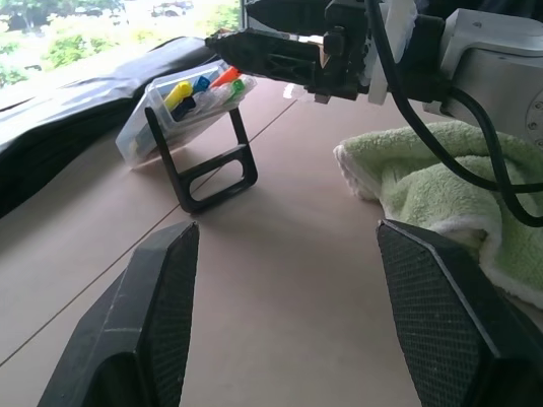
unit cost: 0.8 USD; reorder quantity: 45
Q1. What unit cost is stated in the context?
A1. The stated unit cost is 0.8 USD.

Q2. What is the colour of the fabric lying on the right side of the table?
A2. The fabric is light green with a whitish edge.

Q3. Would you say the spot at pixel 272,185 or the spot at pixel 478,151 is farther from the camera? Answer in a sentence.
A3. Depth comparison of the spot at pixel 272,185 and the spot at pixel 478,151: the farther is the spot at pixel 272,185.

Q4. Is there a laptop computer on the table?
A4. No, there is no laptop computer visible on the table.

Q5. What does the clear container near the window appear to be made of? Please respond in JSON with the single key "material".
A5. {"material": "plastic"}

